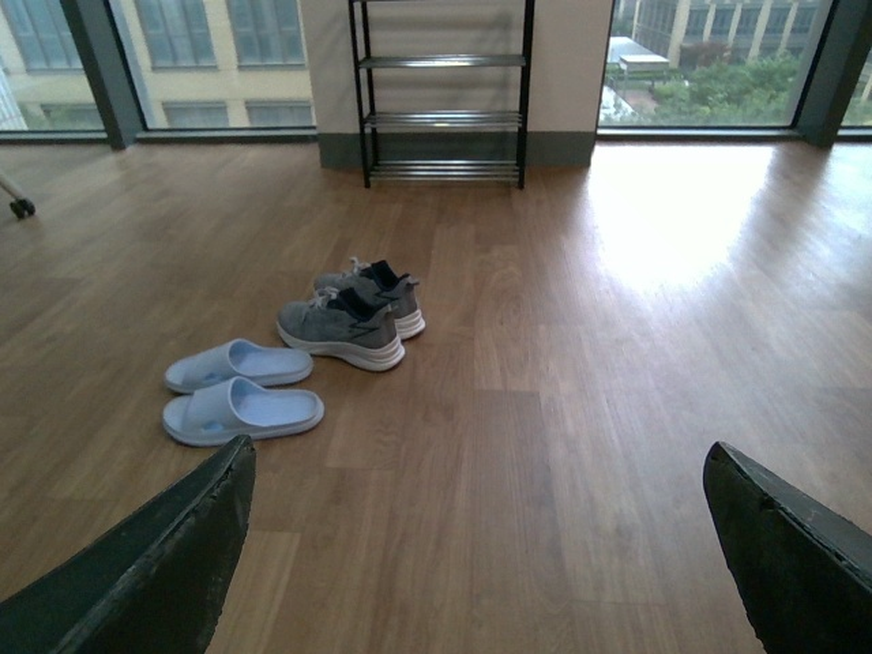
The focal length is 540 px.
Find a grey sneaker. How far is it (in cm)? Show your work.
Position in the image: (337, 326)
Endpoints: (335, 356), (353, 291)
Size in the image = √((353 − 335)² + (356 − 291)²) = 67 px
Real size ≈ 11.9 cm
Depth = focal length × real size / size in the image = 540 × 11.9 / 67 = 95.9 cm
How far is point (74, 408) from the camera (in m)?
0.856
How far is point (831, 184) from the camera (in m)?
1.669
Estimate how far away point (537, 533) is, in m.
0.657
